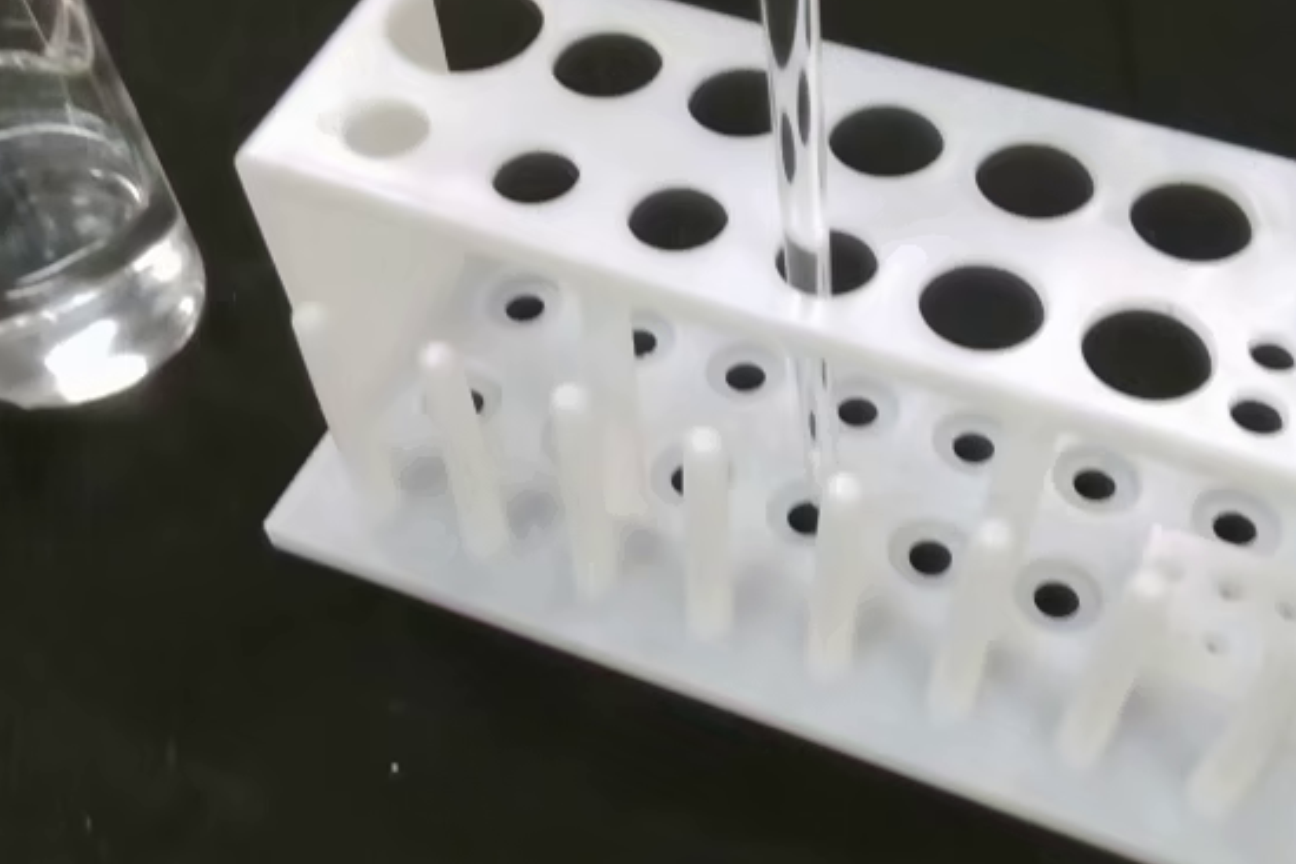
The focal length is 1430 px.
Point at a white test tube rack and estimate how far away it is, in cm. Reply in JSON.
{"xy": [331, 255], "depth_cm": 28.3}
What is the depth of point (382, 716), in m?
0.301
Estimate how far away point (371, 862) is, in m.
0.284
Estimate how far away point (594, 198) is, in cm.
25.8
